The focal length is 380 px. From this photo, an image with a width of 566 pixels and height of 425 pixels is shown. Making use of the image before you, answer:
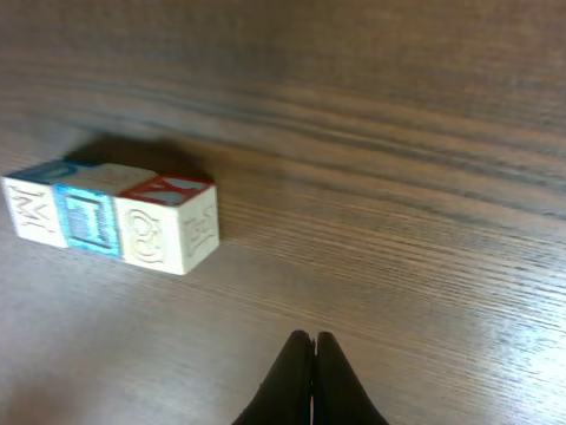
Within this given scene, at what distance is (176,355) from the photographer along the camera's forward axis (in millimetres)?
229

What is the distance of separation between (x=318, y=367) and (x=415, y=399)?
132mm

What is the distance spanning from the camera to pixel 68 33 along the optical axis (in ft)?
0.56

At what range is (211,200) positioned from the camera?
0.17 metres

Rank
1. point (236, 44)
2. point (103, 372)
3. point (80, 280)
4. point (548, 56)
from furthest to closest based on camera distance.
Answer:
point (103, 372) > point (80, 280) > point (236, 44) > point (548, 56)

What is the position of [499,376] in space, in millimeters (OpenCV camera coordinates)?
(92, 70, 156)

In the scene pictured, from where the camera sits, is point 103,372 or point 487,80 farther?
point 103,372

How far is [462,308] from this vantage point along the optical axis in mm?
150

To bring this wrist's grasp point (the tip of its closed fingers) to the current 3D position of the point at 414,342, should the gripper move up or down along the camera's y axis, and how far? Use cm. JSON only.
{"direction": "down", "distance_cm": 2.3}

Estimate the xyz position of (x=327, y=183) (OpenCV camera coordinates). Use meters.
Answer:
(0.018, -0.011, 0.152)

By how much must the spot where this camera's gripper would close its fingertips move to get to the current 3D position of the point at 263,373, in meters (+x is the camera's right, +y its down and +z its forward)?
(-0.017, 0.053, 0.113)

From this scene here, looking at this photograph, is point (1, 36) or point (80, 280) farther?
point (80, 280)

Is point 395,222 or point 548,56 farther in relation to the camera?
point 395,222

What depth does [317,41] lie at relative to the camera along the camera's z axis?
0.437ft

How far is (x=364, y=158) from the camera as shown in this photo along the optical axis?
0.467 ft

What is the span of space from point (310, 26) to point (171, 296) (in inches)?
5.98

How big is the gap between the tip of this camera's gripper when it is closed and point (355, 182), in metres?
0.07

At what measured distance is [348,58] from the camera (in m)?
0.13

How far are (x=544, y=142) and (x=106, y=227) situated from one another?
165mm

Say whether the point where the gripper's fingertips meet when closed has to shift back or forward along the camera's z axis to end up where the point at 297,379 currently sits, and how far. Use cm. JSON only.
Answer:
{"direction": "back", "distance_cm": 2.7}

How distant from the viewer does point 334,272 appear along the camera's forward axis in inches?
6.55

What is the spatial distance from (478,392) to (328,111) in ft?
0.45

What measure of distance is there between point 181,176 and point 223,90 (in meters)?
0.05

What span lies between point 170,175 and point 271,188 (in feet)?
0.16

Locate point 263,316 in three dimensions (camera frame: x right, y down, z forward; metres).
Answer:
(-0.009, 0.052, 0.192)

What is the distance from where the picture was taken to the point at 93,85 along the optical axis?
17.6cm

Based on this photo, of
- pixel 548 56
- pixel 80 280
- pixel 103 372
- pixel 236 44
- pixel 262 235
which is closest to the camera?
pixel 548 56
